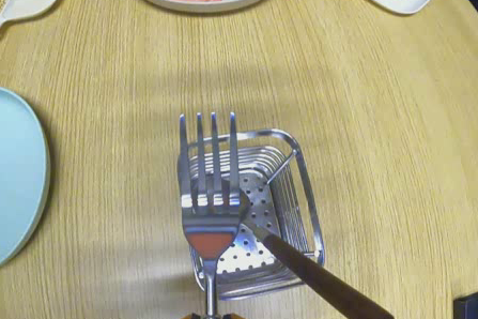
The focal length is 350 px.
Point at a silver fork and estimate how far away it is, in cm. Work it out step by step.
Location: (220, 218)
Edges: (184, 231), (238, 228)
Span in pixels = √((238 - 184)² + (231 - 228)²) = 54 px
Actual span ≈ 2.2 cm
Distance from the camera = focal length × actual span / span in pixels = 350 × 2.2 / 54 = 14.3 cm
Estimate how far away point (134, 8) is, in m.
0.37
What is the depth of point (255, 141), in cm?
31.4
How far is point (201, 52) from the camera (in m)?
0.35
